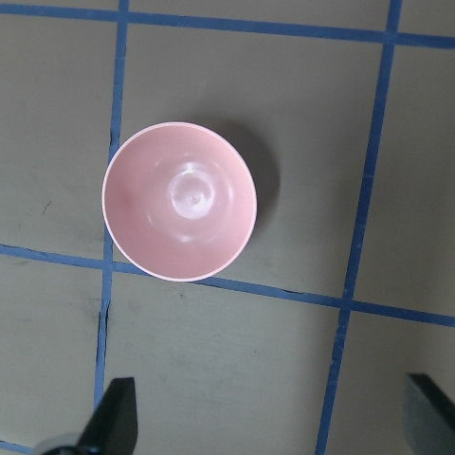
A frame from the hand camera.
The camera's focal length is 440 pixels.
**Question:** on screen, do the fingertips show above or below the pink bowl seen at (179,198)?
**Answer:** Below.

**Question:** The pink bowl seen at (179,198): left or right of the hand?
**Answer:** Left.

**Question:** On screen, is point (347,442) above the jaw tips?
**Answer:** No.

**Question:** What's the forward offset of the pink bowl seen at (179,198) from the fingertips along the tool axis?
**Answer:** Roughly 266 millimeters.

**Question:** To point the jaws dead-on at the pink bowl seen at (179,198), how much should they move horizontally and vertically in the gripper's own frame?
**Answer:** 63 millimeters to the left / 59 millimeters up.

